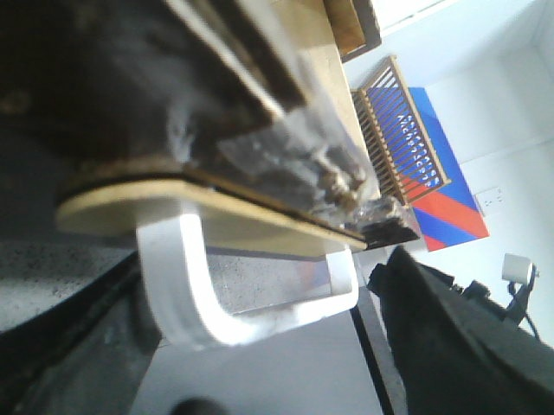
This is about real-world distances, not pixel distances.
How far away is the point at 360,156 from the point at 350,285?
0.133 metres

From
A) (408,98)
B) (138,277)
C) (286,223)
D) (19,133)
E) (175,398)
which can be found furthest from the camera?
(408,98)

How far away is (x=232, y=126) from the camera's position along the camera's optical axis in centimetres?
6.4

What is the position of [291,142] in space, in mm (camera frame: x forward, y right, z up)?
(73, 2, 8)

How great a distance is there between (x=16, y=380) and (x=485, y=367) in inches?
2.89

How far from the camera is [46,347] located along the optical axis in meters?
0.069

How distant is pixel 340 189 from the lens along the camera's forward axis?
115 millimetres

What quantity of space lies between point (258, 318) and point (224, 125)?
64mm

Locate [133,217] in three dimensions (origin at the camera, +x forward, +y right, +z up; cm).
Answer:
(8.7, -2.9, -0.6)

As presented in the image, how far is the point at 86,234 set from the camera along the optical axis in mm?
95

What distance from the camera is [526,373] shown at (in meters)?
0.065

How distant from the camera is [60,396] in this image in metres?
0.069

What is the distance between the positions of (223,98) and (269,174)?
1.31 inches

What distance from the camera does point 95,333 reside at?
7.9 cm

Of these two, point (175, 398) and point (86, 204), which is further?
point (175, 398)

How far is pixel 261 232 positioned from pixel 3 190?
0.074m

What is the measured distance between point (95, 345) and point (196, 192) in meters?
0.034

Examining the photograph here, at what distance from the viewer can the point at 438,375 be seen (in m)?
0.086

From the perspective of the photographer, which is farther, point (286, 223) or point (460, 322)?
point (286, 223)

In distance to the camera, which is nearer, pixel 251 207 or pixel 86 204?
pixel 86 204

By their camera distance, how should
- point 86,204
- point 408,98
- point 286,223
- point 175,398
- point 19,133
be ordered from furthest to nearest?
point 408,98
point 175,398
point 286,223
point 86,204
point 19,133

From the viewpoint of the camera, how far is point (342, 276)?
231 millimetres

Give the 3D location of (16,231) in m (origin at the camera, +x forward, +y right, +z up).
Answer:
(0.088, -0.053, -0.009)
